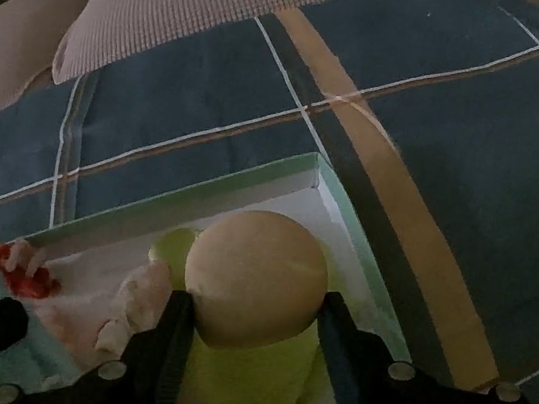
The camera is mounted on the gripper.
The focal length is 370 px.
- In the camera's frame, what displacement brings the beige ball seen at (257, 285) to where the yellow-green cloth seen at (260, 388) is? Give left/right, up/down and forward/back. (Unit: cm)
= right: 0.2, down: 5.8, forward: 4.0
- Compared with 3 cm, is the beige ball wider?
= yes
